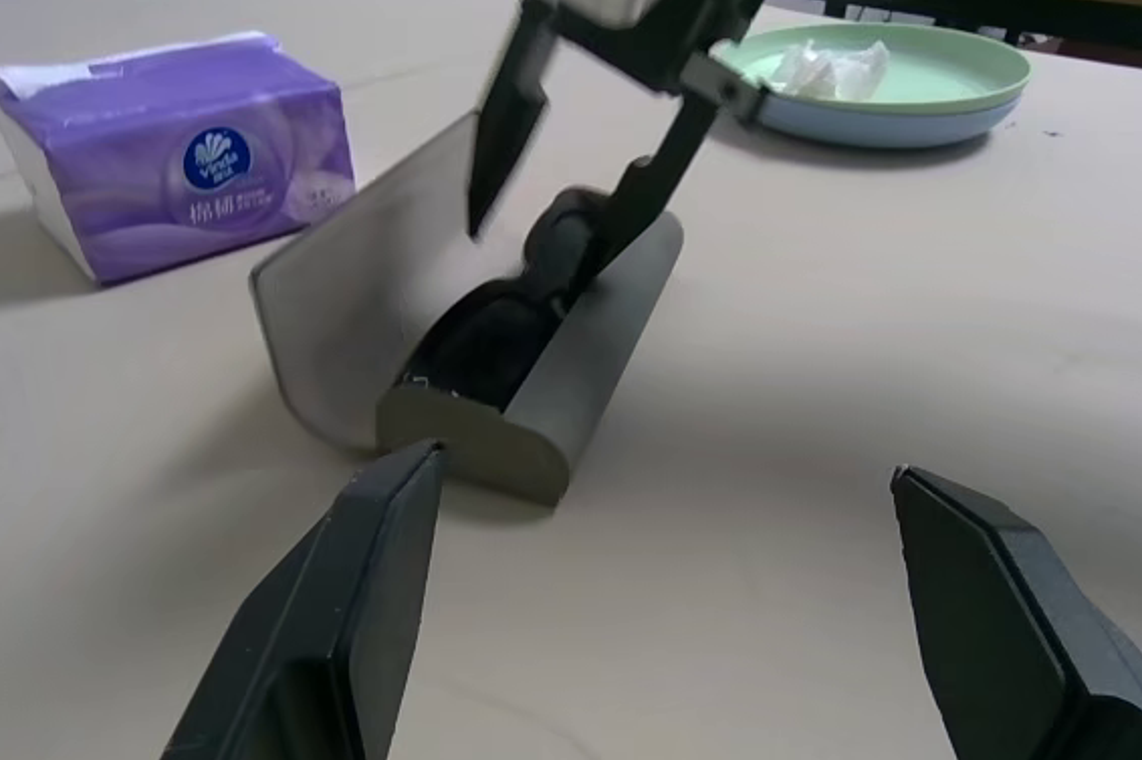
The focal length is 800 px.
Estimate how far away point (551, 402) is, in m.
0.231
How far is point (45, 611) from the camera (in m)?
0.203
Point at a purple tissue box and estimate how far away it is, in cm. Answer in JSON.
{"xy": [168, 146], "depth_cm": 31.1}
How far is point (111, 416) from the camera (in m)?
0.263
